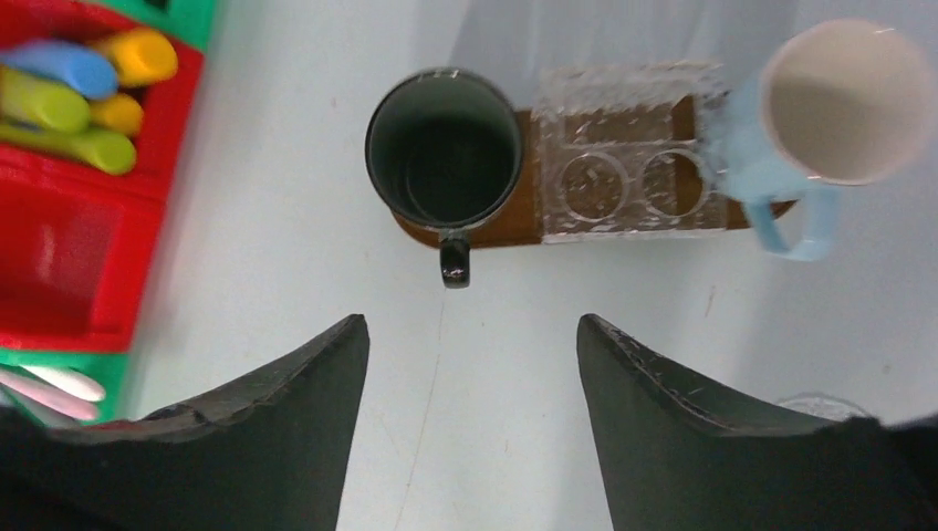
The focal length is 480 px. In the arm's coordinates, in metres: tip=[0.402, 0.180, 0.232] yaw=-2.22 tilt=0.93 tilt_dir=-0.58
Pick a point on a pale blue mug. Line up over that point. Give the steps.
Pale blue mug: at (832, 111)
Going straight down, the gripper lands at: (500, 301)
Error right in the picture ≈ 0.176 m
Error up in the picture ≈ 0.102 m
Picture right, in the arm's axes = (cos(yaw), sin(yaw)) = (cos(-2.22), sin(-2.22)) = (-0.605, -0.797)
Picture up, in the arm's axes = (-sin(yaw), cos(yaw)) = (0.797, -0.605)
Move = error right × picture right + error up × picture up = 0.176 × (-0.605, -0.797) + 0.102 × (0.797, -0.605) = (-0.025, -0.202) m
Target = tip + move = (0.402, 0.180) + (-0.025, -0.202) = (0.377, -0.022) m
Distance to move = √((-0.025)² + (-0.202)²) = 0.204 m
Lined up already (within 0.02 m)? 0.204 ≥ 0.02, so no
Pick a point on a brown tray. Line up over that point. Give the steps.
Brown tray: at (512, 229)
Going straight down, the gripper lands at: (500, 301)
Error right in the picture ≈ 0.011 m
Error up in the picture ≈ 0.053 m
Picture right, in the arm's axes = (cos(yaw), sin(yaw)) = (cos(-2.22), sin(-2.22)) = (-0.605, -0.797)
Picture up, in the arm's axes = (-sin(yaw), cos(yaw)) = (0.797, -0.605)
Move = error right × picture right + error up × picture up = 0.011 × (-0.605, -0.797) + 0.053 × (0.797, -0.605) = (0.036, -0.041) m
Target = tip + move = (0.402, 0.180) + (0.036, -0.041) = (0.438, 0.139) m
Distance to move = √(0.036² + (-0.041)²) = 0.055 m
Lined up already (within 0.02 m)? 0.055 ≥ 0.02, so no
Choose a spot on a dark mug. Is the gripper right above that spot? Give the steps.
Dark mug: at (444, 146)
Going straight down, the gripper lands at: (500, 301)
Error right in the picture ≈ -0.039 m
Error up in the picture ≈ 0.114 m
Picture right, in the arm's axes = (cos(yaw), sin(yaw)) = (cos(-2.22), sin(-2.22)) = (-0.605, -0.797)
Picture up, in the arm's axes = (-sin(yaw), cos(yaw)) = (0.797, -0.605)
Move = error right × picture right + error up × picture up = -0.039 × (-0.605, -0.797) + 0.114 × (0.797, -0.605) = (0.114, -0.038) m
Target = tip + move = (0.402, 0.180) + (0.114, -0.038) = (0.516, 0.142) m
Distance to move = √(0.114² + (-0.038)²) = 0.120 m
Lined up (within 0.02 m)? 0.120 ≥ 0.02, so no
